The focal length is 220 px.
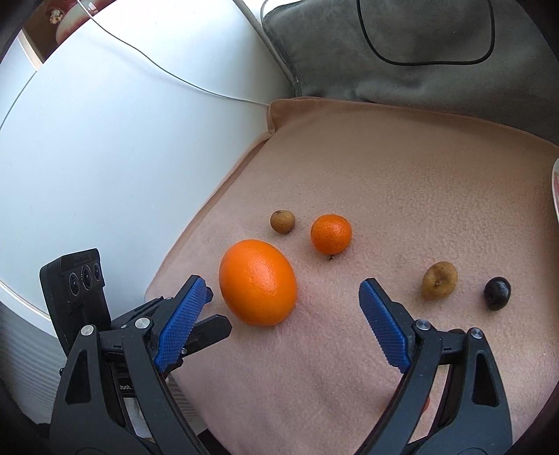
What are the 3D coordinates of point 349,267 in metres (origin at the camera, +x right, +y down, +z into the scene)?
(0.059, 0.040, 0.176)

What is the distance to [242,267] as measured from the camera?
157mm

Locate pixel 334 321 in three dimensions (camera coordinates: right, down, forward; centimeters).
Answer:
(4.2, 7.9, 15.4)

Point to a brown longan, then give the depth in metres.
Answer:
(282, 221), 0.219 metres

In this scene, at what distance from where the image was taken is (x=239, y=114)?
1.061ft

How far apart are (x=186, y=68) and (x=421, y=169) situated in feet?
1.095

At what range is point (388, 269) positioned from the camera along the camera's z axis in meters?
0.157

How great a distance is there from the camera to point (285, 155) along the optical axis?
1.022ft

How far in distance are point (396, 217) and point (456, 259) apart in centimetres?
6.9

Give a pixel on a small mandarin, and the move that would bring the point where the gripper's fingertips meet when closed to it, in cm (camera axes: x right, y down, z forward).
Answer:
(331,233), offset (4.0, -2.6, 4.3)

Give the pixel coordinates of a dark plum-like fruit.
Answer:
(497, 293)

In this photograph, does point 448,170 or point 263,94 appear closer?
point 448,170

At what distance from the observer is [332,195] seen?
0.229 meters

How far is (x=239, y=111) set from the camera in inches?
12.64

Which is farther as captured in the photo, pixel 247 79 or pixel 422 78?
pixel 247 79

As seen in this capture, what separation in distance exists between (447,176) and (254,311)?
0.712ft

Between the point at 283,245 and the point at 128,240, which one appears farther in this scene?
the point at 128,240

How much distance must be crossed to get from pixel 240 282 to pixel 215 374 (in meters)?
0.113

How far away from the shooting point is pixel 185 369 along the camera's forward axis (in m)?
0.184

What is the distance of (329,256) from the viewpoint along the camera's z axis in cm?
19.2
